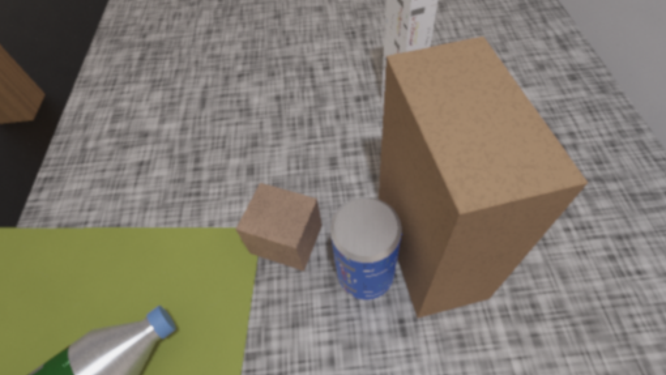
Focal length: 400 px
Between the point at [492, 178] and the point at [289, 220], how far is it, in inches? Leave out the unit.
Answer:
9.6
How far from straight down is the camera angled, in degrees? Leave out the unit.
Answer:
31
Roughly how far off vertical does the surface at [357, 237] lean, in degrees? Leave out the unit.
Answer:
90
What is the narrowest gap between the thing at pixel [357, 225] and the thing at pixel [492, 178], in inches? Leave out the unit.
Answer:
0.3
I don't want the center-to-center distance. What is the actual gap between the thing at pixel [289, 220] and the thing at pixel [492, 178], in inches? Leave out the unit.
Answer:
3.0
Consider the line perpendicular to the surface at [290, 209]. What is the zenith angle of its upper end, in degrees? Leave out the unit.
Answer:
0
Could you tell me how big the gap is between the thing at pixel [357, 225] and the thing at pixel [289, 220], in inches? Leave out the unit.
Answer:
1.4
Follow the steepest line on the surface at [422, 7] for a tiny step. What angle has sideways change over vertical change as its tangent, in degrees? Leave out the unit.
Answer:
0
